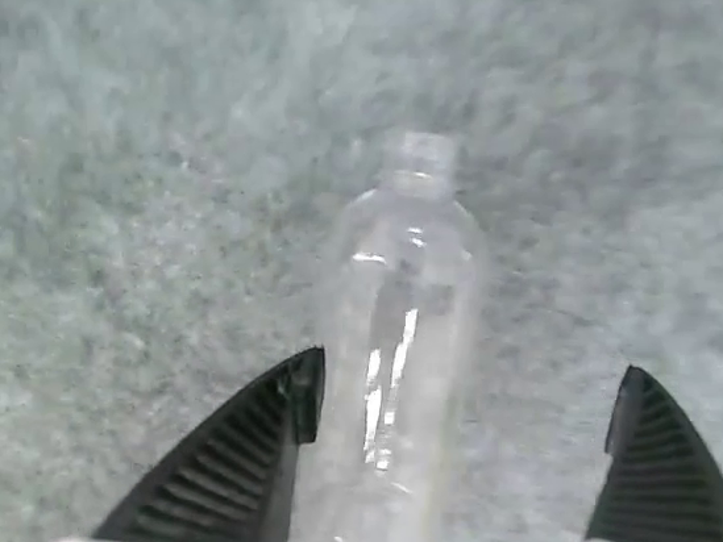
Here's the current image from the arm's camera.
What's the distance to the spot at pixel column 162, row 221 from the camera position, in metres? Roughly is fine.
around 0.17 m

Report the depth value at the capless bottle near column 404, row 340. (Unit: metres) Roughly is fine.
around 0.18 m

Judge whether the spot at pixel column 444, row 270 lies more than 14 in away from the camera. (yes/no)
no

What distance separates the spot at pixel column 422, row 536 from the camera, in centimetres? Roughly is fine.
around 20 cm

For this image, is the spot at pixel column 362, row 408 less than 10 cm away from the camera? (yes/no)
no

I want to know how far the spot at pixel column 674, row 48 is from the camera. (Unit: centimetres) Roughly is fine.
around 16 cm

